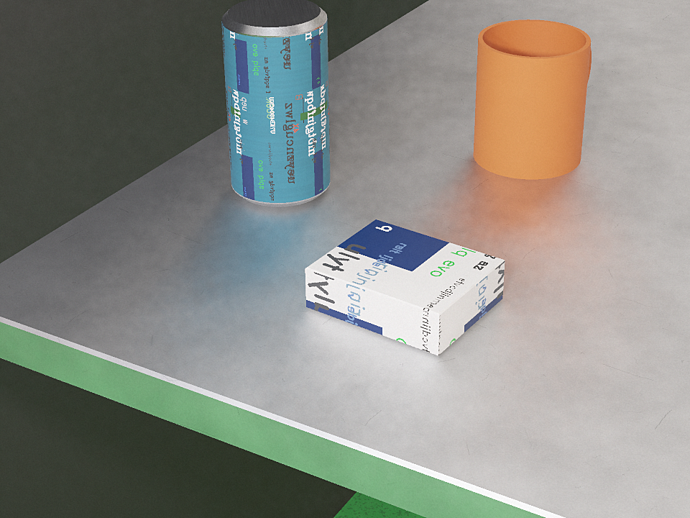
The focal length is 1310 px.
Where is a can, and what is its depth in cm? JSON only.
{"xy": [277, 101], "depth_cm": 80.9}
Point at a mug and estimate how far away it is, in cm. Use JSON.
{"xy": [530, 98], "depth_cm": 85.2}
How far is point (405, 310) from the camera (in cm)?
69.7
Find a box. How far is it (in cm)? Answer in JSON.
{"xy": [405, 285], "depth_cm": 71.0}
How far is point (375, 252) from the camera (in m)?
0.743
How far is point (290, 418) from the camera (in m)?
0.652
